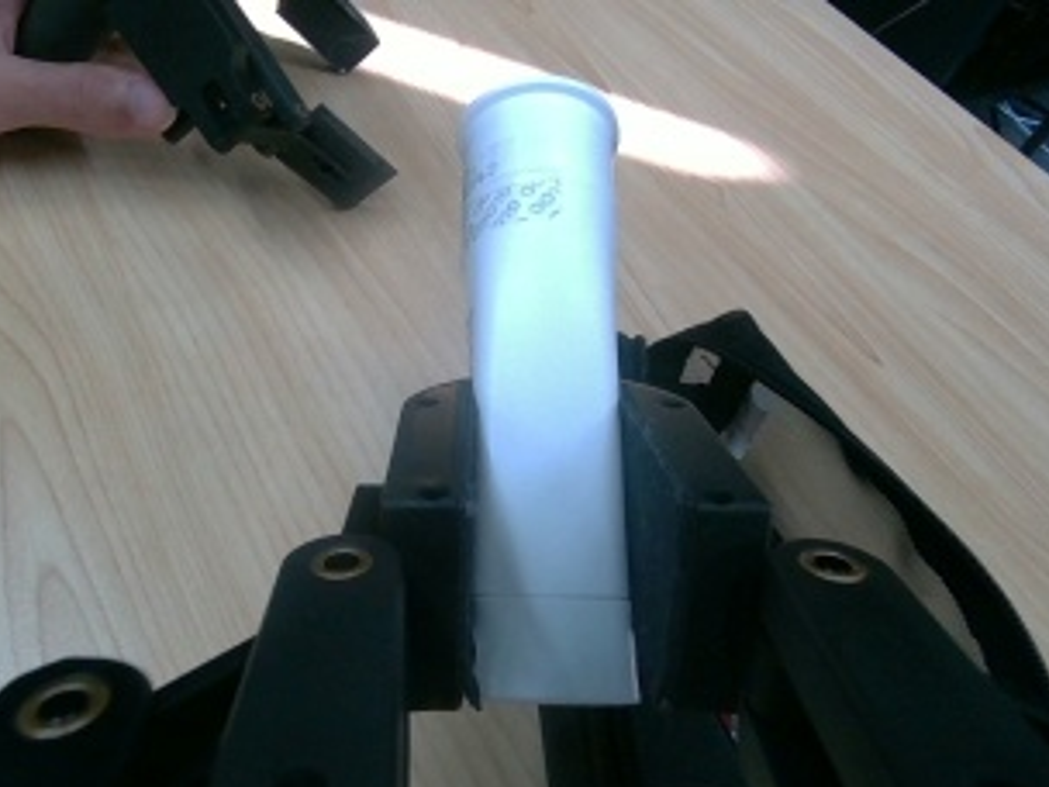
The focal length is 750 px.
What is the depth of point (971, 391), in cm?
28.3
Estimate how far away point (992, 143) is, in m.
0.384
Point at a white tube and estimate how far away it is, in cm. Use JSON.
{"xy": [536, 139], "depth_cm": 12.1}
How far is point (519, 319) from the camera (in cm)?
10.7
